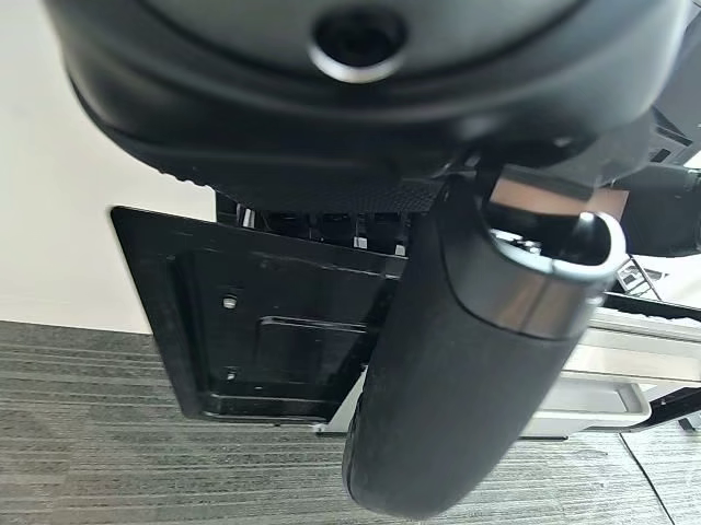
> Estimate the camera's range to the point at [110, 26].
[A] 41 millimetres [B] 67 millimetres
A
> Give the depth of the point at [481, 467] relative to the camera.
[A] 128 millimetres [B] 50 millimetres [C] 80 millimetres [D] 31 millimetres
C
> whether the point at [438, 386] is farther from the viewer than the point at [246, 294]
[A] No [B] Yes
A
> Is it more than 40 millimetres from the camera to the point at [504, 396]?
[A] Yes [B] No
A
> Guess how far the point at [546, 380] is from the lens.
[A] 66 millimetres [B] 145 millimetres [C] 30 millimetres [D] 14 millimetres
A
> Depth reading at the point at [505, 446]?
[A] 35 millimetres [B] 16 millimetres [C] 168 millimetres [D] 77 millimetres
D
